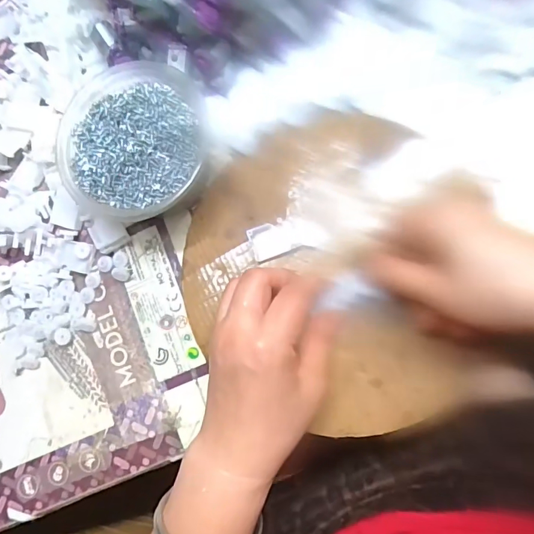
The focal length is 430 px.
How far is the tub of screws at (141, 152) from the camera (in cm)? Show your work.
Endpoints: (131, 61), (131, 223)
Physical size ~ 11.9 cm
Size in the image = 223 - 61 = 162 px
Distance = focal length * physical size / size in the image = 430 * 11.9 / 162 = 31.6 cm
